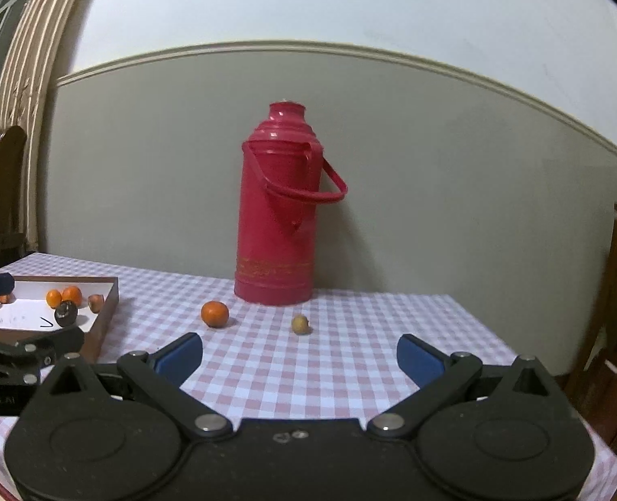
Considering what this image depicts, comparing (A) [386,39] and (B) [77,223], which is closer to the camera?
(A) [386,39]

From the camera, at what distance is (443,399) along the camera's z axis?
64mm

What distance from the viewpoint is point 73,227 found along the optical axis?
26.33 inches

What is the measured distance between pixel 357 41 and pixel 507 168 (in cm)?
47.5

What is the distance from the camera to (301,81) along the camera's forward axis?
59.5 cm

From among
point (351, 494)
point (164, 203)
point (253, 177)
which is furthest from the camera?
point (164, 203)

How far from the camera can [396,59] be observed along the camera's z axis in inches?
22.74

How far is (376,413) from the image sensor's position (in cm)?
26.7

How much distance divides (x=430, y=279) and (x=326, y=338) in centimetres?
35.8

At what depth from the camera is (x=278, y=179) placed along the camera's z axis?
1.578 feet

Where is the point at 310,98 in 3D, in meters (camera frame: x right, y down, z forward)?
(0.006, -0.333, 0.602)

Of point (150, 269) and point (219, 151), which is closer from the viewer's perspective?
point (219, 151)

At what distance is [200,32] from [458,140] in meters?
0.69

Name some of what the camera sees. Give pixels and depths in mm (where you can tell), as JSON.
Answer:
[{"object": "red thermos", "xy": [280, 217], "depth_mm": 493}, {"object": "chair", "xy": [2, 192]}, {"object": "small tan fruit", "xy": [300, 325], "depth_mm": 420}]

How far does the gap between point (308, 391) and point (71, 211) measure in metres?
0.81

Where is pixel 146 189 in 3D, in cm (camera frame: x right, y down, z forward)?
(-39.1, -15.1, 64.7)

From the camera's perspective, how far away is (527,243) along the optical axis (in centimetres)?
63.7

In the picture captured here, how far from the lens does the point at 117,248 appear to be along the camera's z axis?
2.215ft
